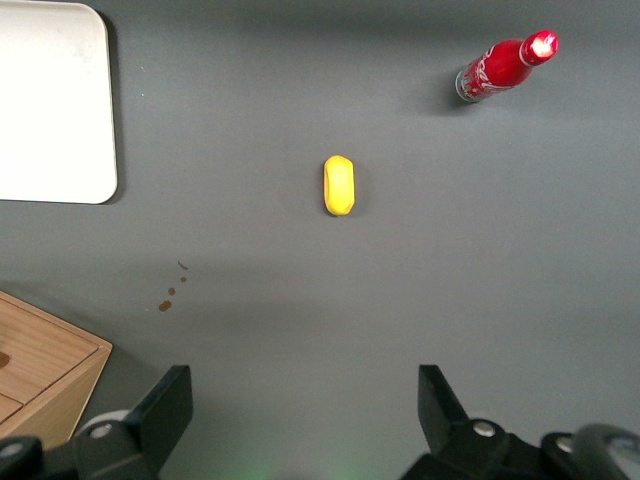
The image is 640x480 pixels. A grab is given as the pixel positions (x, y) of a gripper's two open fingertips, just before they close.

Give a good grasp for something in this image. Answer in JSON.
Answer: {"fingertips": [[318, 184], [359, 184]]}

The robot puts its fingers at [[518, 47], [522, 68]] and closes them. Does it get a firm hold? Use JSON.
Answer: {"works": false, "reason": "too_narrow"}

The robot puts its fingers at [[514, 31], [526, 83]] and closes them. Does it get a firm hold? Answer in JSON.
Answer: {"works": true}

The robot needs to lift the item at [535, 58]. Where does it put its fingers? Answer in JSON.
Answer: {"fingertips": [[522, 88], [525, 21]]}

